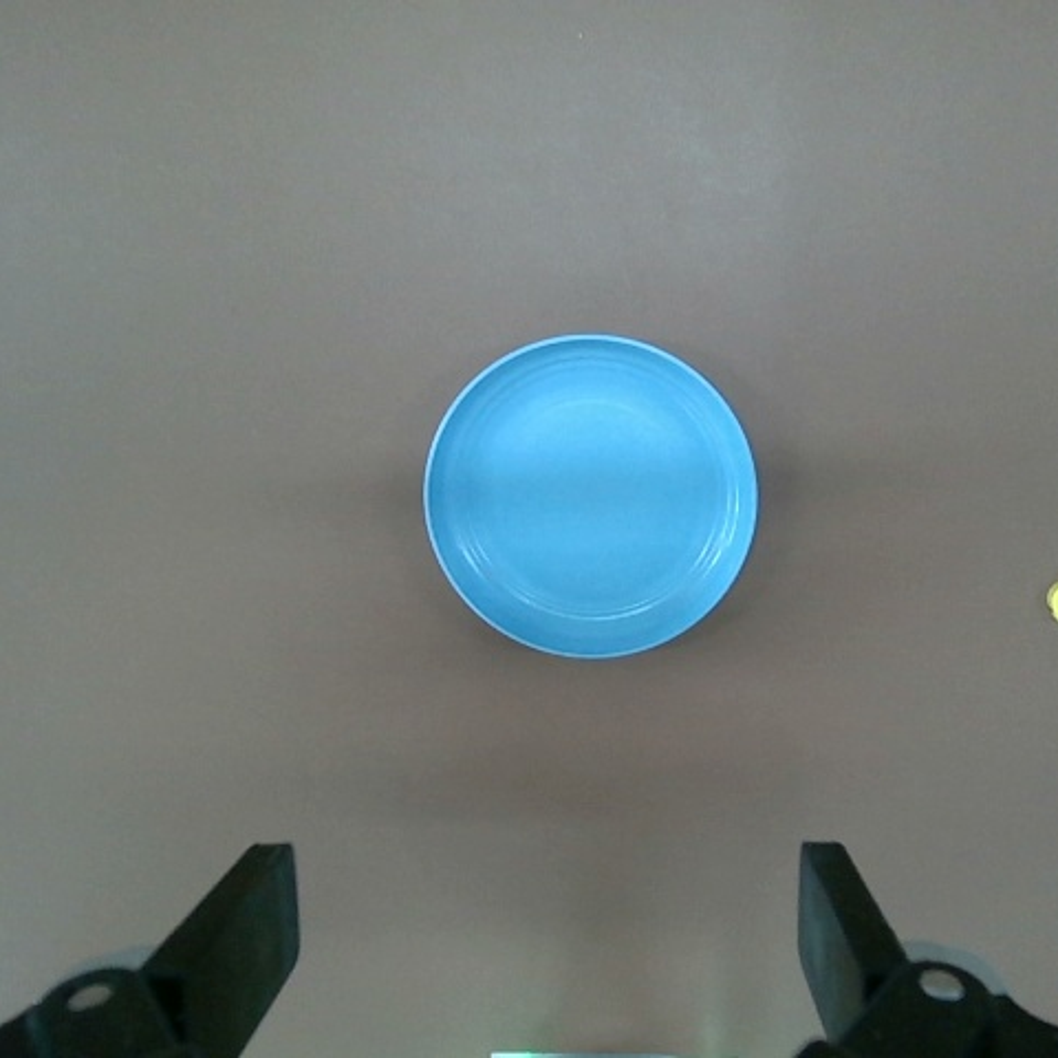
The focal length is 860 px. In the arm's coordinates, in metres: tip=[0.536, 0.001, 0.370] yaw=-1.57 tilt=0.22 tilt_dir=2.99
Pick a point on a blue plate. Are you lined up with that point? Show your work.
Blue plate: at (589, 468)
Where the gripper would land: (606, 458)
Offset right in the image ≈ -0.011 m
Offset up in the image ≈ -0.006 m
Image right, in the arm's axes = (cos(yaw), sin(yaw)) = (cos(-1.57), sin(-1.57)) = (0.001, -1.000)
Image up, in the arm's axes = (-sin(yaw), cos(yaw)) = (1.000, 0.001)
Move = offset right * image right + offset up * image up = -0.011 * (0.001, -1.000) + (-0.006) * (1.000, 0.001) = (-0.006, 0.011) m
Target = tip + move = (0.536, 0.001) + (-0.006, 0.011) = (0.530, 0.012) m
Length of the move = sqrt((-0.006)^2 + 0.011^2) = 0.013 m
Lined up (within 0.02 m)? 0.013 < 0.02, so yes
